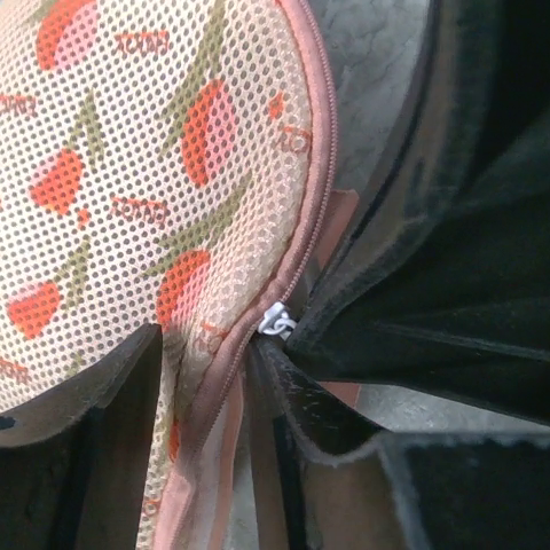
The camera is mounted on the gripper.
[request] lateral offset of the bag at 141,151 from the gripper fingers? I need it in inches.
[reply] left: 0.8 in
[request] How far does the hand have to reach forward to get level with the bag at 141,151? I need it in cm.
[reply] about 5.1 cm
